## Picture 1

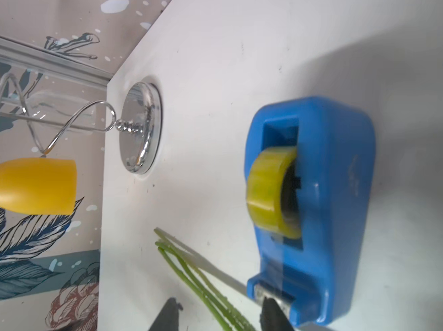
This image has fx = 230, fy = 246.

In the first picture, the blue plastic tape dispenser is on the right.
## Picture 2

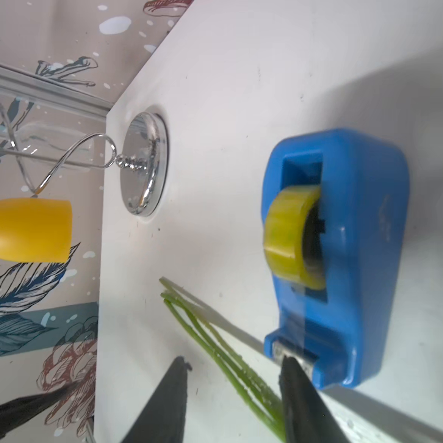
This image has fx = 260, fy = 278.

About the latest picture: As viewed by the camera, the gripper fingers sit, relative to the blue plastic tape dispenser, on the left.
